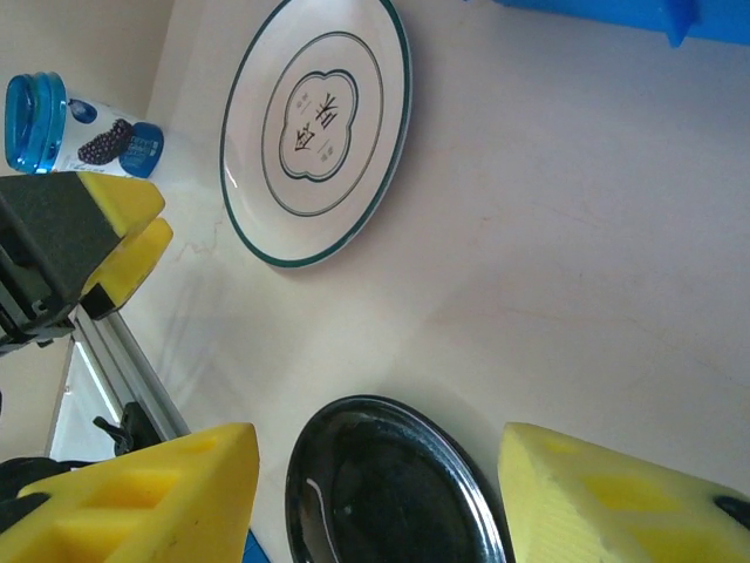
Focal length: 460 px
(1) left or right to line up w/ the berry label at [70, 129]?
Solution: Left
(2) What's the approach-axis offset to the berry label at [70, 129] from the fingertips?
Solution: 13.3 in
